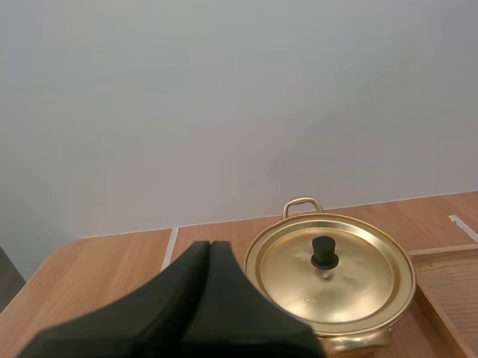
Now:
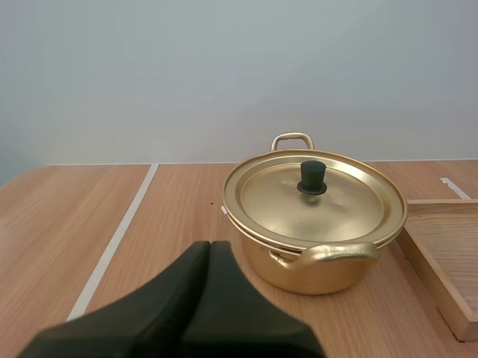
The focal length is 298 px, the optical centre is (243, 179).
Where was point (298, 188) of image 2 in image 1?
[312, 263]
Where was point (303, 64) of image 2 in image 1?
[303, 126]
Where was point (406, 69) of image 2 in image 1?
[400, 119]
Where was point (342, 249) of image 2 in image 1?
[358, 340]
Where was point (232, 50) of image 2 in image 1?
[236, 123]
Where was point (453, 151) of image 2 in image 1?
[457, 185]
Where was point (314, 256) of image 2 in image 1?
[335, 348]
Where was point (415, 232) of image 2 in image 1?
[429, 284]
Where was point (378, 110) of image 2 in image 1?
[379, 157]
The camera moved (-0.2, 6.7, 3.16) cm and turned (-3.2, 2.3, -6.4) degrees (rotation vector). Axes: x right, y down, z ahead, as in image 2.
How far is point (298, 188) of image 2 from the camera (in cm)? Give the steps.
In image 1: (312, 263)
Lens distortion: small
Corrected for the turn = (312, 263) rotated by (3.2, -2.3, 6.4) degrees = (290, 251)
Disparity in y = 251 - 188 = 63 px
Pixels from centre = 251 - 179 = 72 px
Depth = (focal length * move down - pixels from centre * move ahead) / disparity = (298 * 6.7 - 72 * 3.16) / 63 = (1996.6 - 227.52) / 63 = 1769.08 / 63 = 28.1 cm
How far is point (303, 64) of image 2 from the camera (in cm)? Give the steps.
In image 1: (303, 126)
Lens distortion: small
Corrected for the turn = (303, 126) rotated by (3.2, -2.3, 6.4) degrees = (298, 116)
Disparity in y = 116 - 64 = 52 px
Pixels from centre = 116 - 179 = -63 px
Depth = (focal length * move down - pixels from centre * move ahead) / disparity = (298 * 6.7 - (-63) * 3.16) / 52 = (1996.6 - (-199.08)) / 52 = 2195.68 / 52 = 42.2 cm
